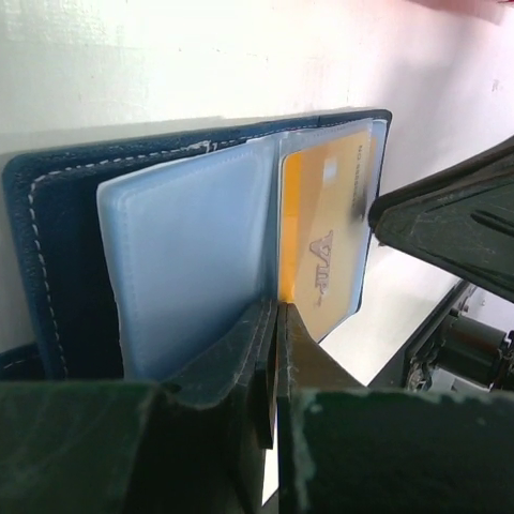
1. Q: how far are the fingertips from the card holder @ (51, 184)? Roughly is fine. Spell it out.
nine centimetres
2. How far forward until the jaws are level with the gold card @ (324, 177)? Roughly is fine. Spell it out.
four centimetres
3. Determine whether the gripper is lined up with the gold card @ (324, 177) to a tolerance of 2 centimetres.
no
